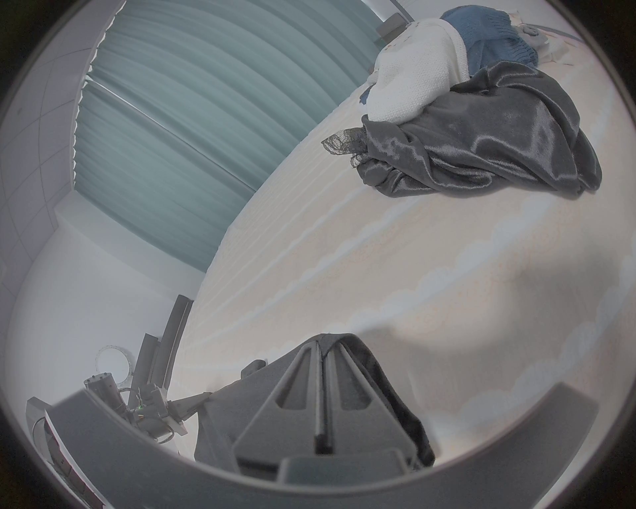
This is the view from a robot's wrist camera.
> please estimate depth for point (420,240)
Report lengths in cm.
around 11.7 cm
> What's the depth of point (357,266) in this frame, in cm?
around 15.1 cm
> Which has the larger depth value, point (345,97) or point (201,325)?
point (345,97)
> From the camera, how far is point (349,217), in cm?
around 19.4 cm
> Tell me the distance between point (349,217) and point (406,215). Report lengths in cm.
around 7.1 cm
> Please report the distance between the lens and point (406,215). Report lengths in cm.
around 13.6 cm
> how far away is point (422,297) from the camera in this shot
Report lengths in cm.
around 9.7 cm
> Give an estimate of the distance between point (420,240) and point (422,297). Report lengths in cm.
around 4.4 cm
